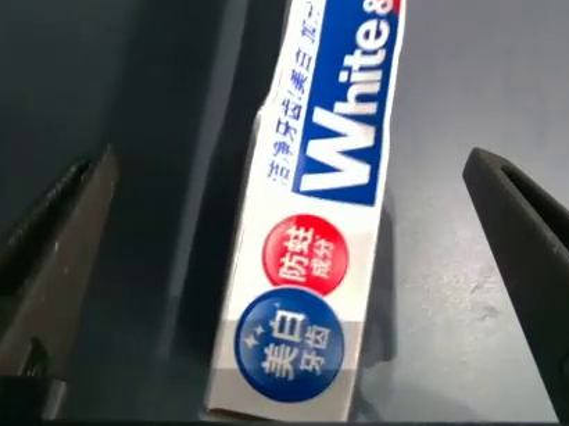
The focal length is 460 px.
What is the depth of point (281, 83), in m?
0.128
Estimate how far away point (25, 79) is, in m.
0.172
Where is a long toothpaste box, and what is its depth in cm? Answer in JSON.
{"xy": [297, 294], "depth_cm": 11.4}
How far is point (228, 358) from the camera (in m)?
0.110
